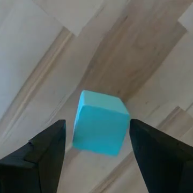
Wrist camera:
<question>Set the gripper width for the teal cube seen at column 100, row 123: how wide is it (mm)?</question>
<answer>Somewhere near 30 millimetres.</answer>
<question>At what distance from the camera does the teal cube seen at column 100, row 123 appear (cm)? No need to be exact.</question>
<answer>The depth is 10 centimetres.</answer>
